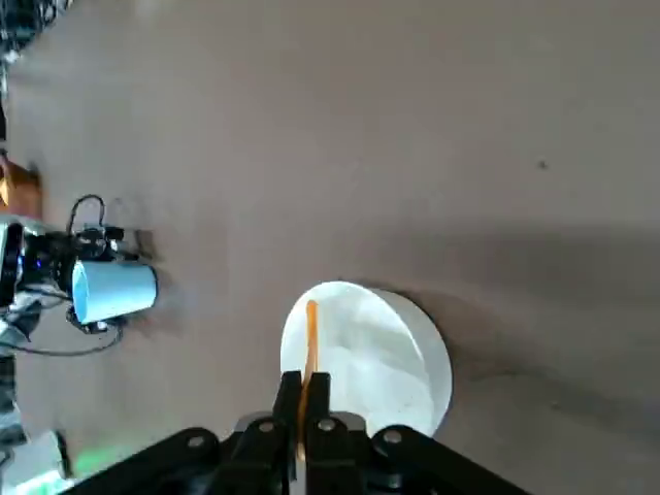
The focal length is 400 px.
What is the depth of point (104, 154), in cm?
64.5
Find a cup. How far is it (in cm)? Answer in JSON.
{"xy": [110, 289], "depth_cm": 47.5}
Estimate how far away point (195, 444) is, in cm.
10.0
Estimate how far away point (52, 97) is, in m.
0.868
